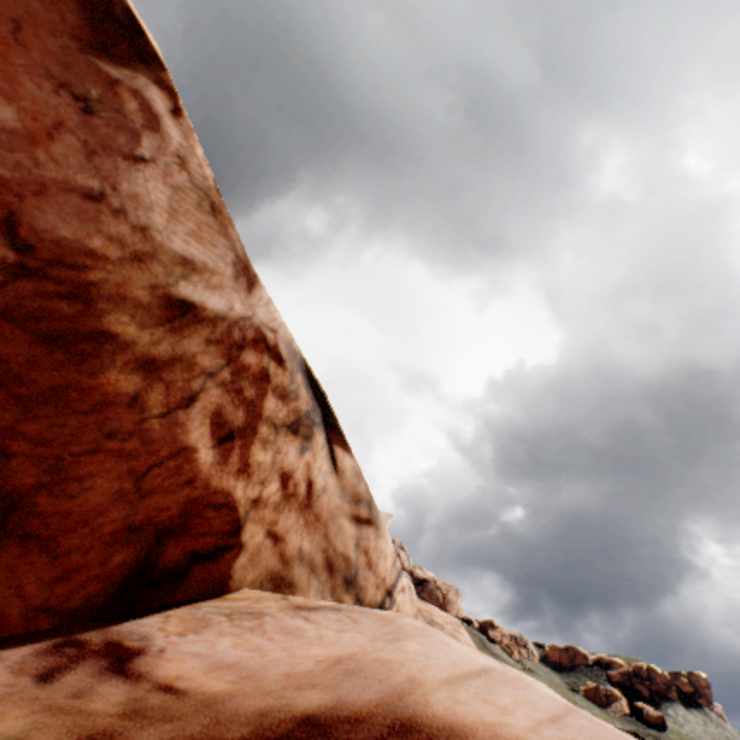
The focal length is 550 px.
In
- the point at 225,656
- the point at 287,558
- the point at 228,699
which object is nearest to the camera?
the point at 228,699

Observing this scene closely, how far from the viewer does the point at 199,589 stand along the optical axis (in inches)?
246

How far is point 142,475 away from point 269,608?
2.07 meters

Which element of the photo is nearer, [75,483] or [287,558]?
[75,483]

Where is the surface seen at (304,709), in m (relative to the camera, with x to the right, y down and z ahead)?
(-0.47, 2.46, 3.77)

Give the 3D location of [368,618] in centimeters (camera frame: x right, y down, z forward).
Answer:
(-2, 265, 562)

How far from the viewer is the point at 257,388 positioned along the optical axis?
7.56 m

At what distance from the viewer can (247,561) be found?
6.68 meters

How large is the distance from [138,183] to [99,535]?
410cm

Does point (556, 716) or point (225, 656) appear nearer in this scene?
point (556, 716)

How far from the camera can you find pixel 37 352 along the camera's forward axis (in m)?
5.52

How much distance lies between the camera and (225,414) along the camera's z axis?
703 centimetres

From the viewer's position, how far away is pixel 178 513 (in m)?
6.37

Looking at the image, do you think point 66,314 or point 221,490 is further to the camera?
point 221,490

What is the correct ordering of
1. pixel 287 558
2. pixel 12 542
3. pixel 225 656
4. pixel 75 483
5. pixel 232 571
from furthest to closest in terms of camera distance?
pixel 287 558 → pixel 232 571 → pixel 75 483 → pixel 12 542 → pixel 225 656

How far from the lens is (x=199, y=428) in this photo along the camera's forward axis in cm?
668

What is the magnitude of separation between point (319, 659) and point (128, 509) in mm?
2822

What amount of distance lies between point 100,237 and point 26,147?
1.11 meters

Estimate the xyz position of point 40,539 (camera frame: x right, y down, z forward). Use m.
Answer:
(-3.33, 1.74, 5.56)

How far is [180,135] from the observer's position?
7645 mm

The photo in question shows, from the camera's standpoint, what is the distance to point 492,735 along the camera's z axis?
129 inches

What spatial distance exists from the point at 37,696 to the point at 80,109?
6151mm

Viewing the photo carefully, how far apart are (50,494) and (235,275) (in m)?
3.40
